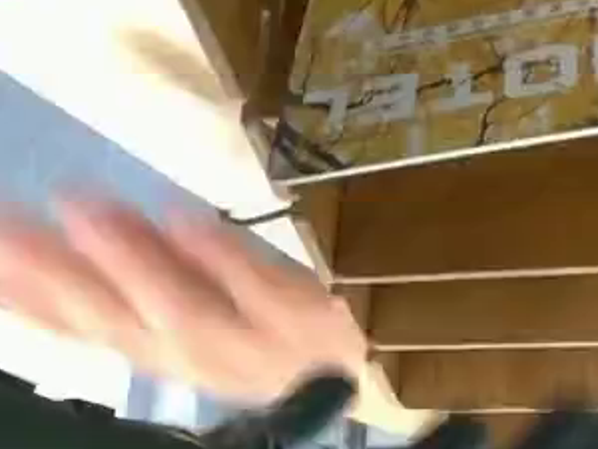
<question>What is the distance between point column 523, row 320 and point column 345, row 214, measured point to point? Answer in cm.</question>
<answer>5.0 cm</answer>
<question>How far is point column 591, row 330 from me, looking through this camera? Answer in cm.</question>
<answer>19.7 cm</answer>
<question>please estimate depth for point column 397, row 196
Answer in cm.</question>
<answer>20.9 cm</answer>
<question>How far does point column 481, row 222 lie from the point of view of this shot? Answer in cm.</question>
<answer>19.7 cm</answer>
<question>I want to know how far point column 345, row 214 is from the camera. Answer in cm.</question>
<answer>21.1 cm</answer>
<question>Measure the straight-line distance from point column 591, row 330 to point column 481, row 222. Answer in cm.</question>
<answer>3.7 cm</answer>
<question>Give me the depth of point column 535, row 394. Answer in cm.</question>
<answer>22.3 cm</answer>
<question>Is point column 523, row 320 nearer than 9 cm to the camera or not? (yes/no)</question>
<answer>no</answer>
